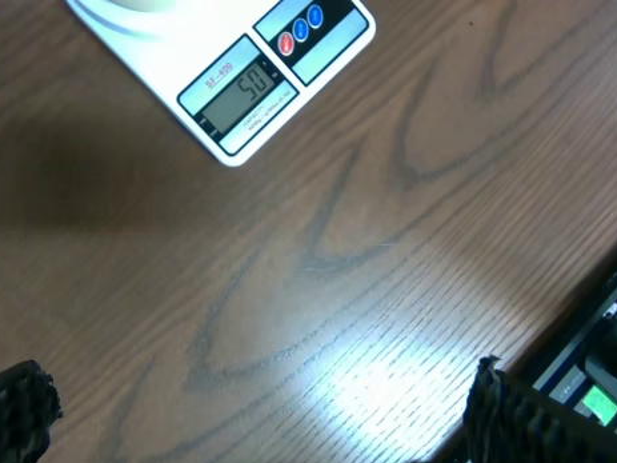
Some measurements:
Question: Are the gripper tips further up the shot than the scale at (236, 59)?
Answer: no

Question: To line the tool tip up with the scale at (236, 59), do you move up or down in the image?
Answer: up

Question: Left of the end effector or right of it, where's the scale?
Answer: left

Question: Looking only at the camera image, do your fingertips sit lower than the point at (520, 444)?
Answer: no

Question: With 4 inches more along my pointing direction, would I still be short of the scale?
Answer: yes

